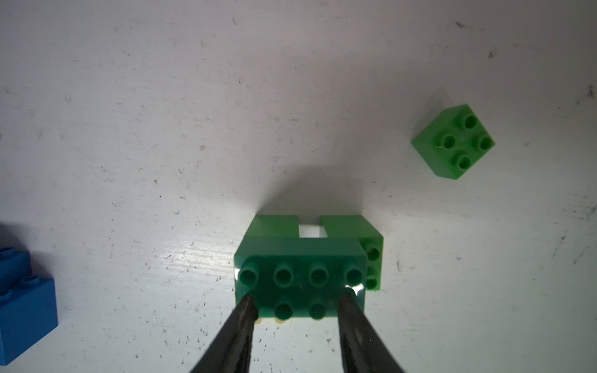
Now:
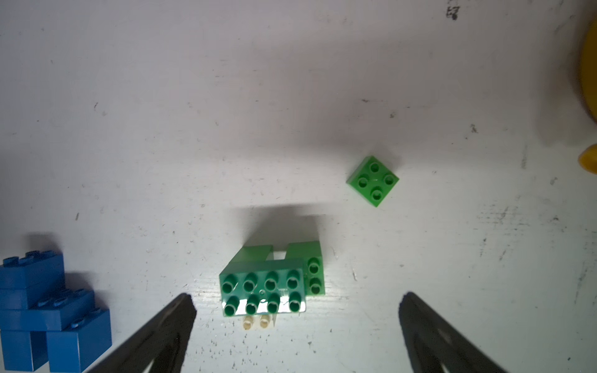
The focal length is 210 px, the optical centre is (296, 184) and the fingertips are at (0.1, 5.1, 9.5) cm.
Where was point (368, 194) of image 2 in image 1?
[450, 160]
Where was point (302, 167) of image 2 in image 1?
[354, 109]
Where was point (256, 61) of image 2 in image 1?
out of view
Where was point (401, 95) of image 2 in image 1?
[510, 24]
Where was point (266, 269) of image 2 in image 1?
[313, 253]
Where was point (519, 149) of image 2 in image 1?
out of view
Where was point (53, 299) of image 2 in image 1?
out of view
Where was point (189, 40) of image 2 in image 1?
out of view
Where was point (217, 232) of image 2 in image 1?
[221, 188]
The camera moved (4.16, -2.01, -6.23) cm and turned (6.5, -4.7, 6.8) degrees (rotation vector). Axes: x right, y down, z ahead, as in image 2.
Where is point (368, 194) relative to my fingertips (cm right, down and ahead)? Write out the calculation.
In image 1: (450, 160)
Lens distortion: small
Without the rotation = (450, 160) rotated by (-6.5, 4.7, -6.8) degrees = (473, 163)
Parallax in x = 473 − 368 = 105 px
Pixels from centre = 473 − 296 = 177 px
Depth = (focal length × move right − pixels from centre × move ahead) / parallax = (210 × 4.16 − 177 × (-6.23)) / 105 = (873.6 − (-1102.71)) / 105 = 1976.31 / 105 = 18.8 cm
Right of the camera = (x − centre x) × depth / focal length = (368 − 296) × 18.8 / 210 = 6.4 cm
Down from the camera = (y − centre y) × depth / focal length = (194 − 184) × 18.8 / 210 = 0.9 cm
Offset = (right, down, depth) − fingertips = (6.4, 0.9, 18.8) − (0.1, 5.1, 9.5) = (6.3, -4.2, 9.3) cm
Between the fingers? no
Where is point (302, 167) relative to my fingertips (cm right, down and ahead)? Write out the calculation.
In image 1: (354, 109)
Lens distortion: small
Without the rotation = (354, 109) rotated by (-6.5, 4.7, -6.8) degrees = (363, 126)
Parallax in x = 363 − 302 = 61 px
Pixels from centre = 363 − 296 = 67 px
Depth = (focal length × move right − pixels from centre × move ahead) / parallax = (210 × 4.16 − 67 × (-6.23)) / 61 = (873.6 − (-417.41)) / 61 = 1291.01 / 61 = 21.2 cm
Right of the camera = (x − centre x) × depth / focal length = (302 − 296) × 21.2 / 210 = 0.6 cm
Down from the camera = (y − centre y) × depth / focal length = (167 − 184) × 21.2 / 210 = -1.7 cm
Offset = (right, down, depth) − fingertips = (0.6, -1.7, 21.2) − (0.1, 5.1, 9.5) = (0.5, -6.8, 11.7) cm
Between the fingers? no
